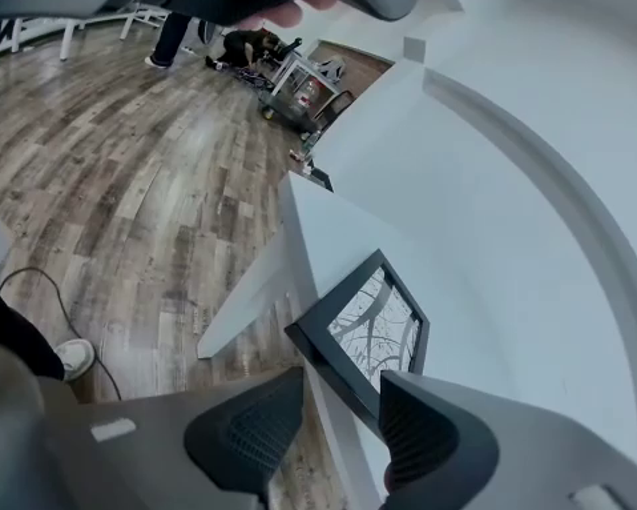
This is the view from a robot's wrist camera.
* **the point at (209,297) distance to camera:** 75.8 cm.
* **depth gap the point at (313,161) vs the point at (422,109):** 72.0 cm.
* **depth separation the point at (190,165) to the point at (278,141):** 84.7 cm.
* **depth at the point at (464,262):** 84.8 cm.
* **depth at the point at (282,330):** 87.0 cm.
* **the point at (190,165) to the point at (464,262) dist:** 160.6 cm.
